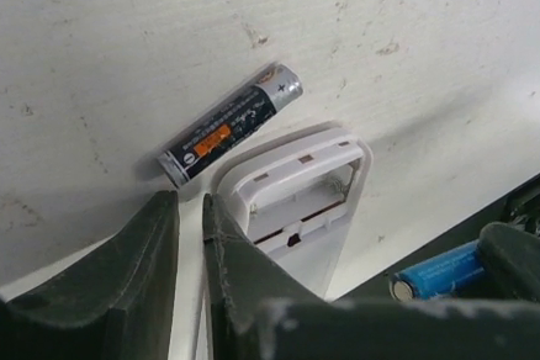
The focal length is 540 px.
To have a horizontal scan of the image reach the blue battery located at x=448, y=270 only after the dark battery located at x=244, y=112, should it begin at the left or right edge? left
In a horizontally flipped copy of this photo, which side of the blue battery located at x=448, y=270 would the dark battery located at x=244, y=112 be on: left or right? right
